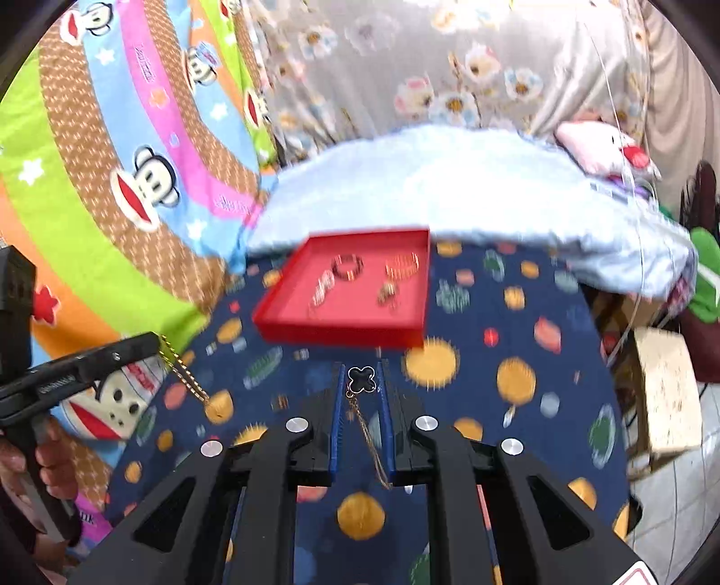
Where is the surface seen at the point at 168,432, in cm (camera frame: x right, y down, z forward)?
(-28.5, 19.1, 30.6)

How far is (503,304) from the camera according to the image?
37.1 centimetres

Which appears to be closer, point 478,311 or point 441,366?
point 441,366

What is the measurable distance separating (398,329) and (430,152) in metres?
0.848

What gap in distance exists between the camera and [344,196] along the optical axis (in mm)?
692

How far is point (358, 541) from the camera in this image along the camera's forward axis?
0.190 meters

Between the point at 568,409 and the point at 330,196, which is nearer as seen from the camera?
the point at 568,409

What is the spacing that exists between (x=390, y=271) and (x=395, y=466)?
1.400ft

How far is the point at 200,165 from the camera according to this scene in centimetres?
64.3

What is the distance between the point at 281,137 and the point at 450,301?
3.585ft

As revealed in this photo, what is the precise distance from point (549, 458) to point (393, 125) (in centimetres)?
126.4

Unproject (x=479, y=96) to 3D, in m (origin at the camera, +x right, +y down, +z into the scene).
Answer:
(0.483, -0.843, 0.834)

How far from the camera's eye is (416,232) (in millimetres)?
489

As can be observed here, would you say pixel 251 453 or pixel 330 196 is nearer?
pixel 251 453

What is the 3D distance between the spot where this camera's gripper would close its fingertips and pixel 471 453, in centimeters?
7.2

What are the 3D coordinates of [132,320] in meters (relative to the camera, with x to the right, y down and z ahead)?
(-0.400, 0.031, 0.367)

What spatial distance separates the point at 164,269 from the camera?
1.538ft

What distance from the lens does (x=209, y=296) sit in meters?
0.522

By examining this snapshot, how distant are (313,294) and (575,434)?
0.440m

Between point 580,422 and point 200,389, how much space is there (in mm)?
508

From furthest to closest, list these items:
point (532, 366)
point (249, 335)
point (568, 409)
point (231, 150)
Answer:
point (231, 150) → point (249, 335) → point (532, 366) → point (568, 409)

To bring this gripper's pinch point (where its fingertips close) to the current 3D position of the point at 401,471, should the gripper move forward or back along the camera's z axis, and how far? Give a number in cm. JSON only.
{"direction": "back", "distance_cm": 6.7}

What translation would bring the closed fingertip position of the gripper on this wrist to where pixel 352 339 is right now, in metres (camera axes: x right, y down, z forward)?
(-0.013, 0.011, 0.229)

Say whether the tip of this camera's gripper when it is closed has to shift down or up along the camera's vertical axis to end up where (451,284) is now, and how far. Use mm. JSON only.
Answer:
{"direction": "up", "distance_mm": 65}

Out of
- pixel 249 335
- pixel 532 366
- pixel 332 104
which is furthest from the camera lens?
pixel 332 104

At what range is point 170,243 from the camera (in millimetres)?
504

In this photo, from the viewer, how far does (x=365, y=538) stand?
7.55 inches
